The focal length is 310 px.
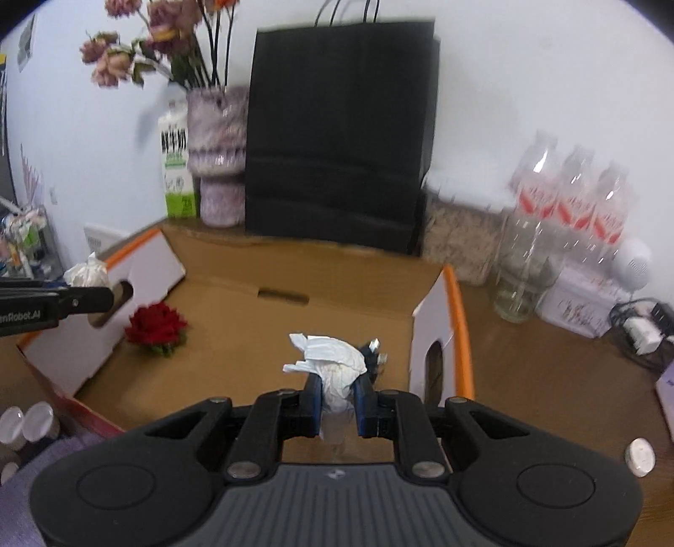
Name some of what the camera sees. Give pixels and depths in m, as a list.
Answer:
- open cardboard box (270, 269): 0.329 m

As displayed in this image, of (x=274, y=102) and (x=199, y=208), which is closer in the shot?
(x=274, y=102)

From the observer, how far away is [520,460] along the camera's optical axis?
5.3cm

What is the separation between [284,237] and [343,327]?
0.681 feet

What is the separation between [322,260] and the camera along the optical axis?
308 millimetres

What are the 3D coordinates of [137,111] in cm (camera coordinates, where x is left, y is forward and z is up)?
(50.9, 55.9, 49.0)

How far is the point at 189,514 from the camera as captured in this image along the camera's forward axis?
1.56 inches

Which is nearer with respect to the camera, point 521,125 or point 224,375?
point 224,375

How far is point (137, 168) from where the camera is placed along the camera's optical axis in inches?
25.86

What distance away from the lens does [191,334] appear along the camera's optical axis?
0.283 metres

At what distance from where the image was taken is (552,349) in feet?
0.965

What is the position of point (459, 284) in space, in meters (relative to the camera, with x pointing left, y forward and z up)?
(-0.159, 0.388, 0.026)

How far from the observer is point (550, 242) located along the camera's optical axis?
328 mm

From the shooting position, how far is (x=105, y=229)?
86.8cm

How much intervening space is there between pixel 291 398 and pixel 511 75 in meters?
0.476

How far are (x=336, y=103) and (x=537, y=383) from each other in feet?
1.260

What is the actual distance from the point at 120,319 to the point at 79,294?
0.386 ft
